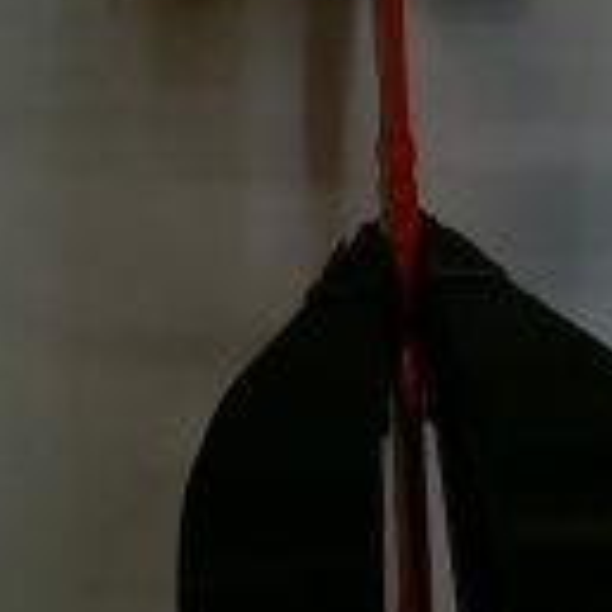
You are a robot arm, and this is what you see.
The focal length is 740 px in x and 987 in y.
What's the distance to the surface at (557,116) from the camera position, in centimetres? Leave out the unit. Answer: 16.3
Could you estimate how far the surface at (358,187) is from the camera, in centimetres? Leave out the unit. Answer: 17.4
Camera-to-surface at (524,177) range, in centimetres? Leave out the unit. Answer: 16.7
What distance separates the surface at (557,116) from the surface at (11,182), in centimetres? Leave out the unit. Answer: 13.2
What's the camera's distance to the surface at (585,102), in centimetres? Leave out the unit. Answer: 16.1
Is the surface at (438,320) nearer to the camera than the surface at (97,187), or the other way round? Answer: surface at (438,320)
